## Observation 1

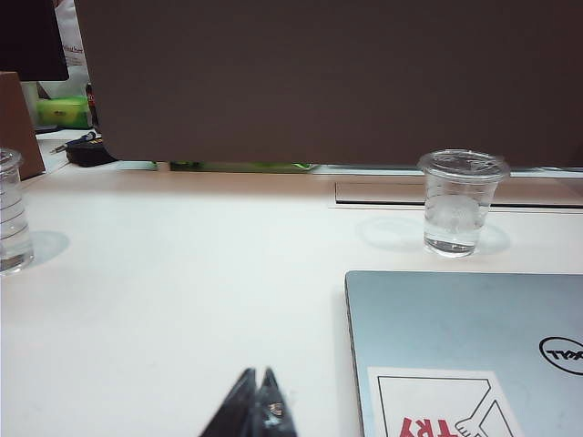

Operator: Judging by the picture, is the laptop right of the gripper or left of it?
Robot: right
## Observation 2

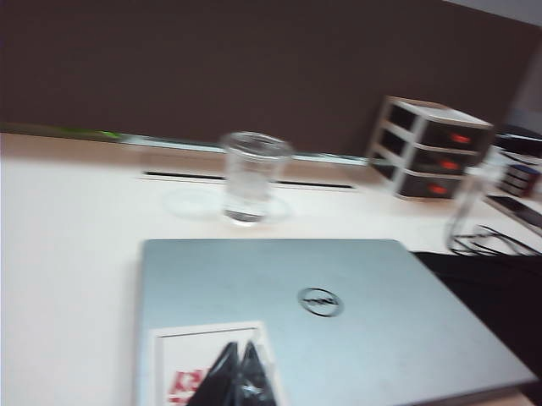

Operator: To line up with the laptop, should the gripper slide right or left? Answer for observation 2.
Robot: right
